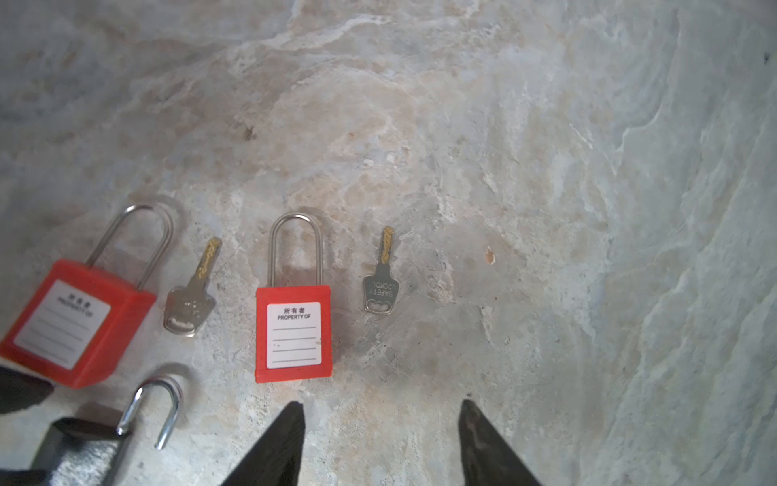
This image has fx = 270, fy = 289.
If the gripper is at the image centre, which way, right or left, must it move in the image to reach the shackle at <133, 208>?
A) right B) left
B)

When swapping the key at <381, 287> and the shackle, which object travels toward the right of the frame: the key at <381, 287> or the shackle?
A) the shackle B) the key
A)

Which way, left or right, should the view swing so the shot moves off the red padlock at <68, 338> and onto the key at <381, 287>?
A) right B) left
A)

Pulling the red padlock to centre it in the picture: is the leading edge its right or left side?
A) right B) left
A)

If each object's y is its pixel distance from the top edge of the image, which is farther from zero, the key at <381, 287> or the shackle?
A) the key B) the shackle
A)

